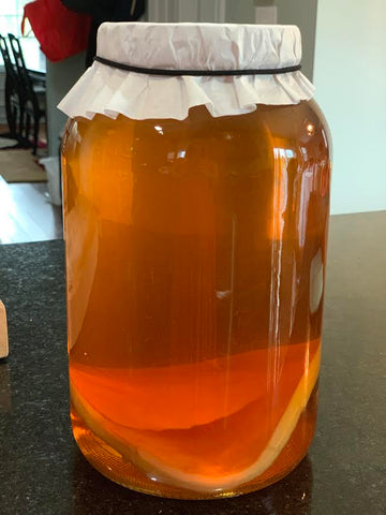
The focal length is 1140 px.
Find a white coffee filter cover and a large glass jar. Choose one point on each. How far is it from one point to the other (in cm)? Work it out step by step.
White coffee filter cover: pixel (189, 57), depth ≈ 61.6 cm
Large glass jar: pixel (197, 293), depth ≈ 64.7 cm
Gap in the image plane ≈ 12.8 cm
Depth gap = 64.7 - 61.6 = 3.1 cm
Distance = √(gap in the image plane² + depth gap²) = √(12.8² + 3.1²) = 13.2 cm
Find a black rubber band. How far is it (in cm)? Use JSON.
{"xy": [193, 71], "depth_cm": 61.8}
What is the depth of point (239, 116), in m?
0.634
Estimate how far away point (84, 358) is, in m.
0.695
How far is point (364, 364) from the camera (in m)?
0.862
